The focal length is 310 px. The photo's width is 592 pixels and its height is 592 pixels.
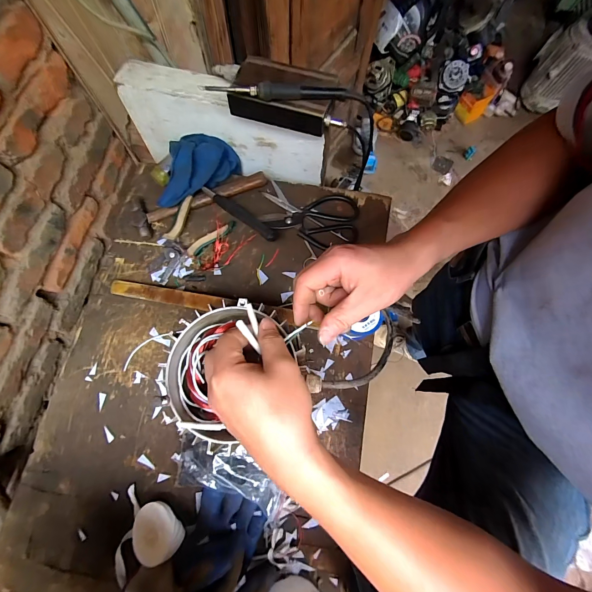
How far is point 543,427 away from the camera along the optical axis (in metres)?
0.259

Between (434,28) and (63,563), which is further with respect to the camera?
(434,28)

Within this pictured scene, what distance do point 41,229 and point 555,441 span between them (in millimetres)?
771

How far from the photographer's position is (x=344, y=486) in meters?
0.207

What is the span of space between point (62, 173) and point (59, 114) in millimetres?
97

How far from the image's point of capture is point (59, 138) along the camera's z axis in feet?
1.803

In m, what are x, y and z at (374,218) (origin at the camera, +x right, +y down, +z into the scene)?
(0.137, -0.136, 0.541)

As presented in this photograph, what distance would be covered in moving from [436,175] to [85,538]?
1512mm

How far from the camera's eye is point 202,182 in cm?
52.5

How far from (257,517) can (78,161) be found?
692 millimetres

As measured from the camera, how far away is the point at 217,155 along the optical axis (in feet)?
1.678

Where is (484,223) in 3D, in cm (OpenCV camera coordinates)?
(19.1, -7.3, 31.1)

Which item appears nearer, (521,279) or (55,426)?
(521,279)

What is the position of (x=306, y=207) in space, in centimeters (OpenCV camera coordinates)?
(1.8, -15.4, 53.6)

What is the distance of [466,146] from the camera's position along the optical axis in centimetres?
127.6

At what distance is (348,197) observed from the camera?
54.5 centimetres

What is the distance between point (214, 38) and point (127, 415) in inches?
29.02

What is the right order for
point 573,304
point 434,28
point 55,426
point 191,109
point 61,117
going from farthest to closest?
point 434,28, point 61,117, point 191,109, point 55,426, point 573,304

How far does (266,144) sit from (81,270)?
481mm

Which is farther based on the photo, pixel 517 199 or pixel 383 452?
pixel 383 452

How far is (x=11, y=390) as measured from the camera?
549mm

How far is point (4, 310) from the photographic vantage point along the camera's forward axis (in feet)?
1.703

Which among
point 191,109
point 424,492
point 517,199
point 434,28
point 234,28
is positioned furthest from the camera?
point 434,28
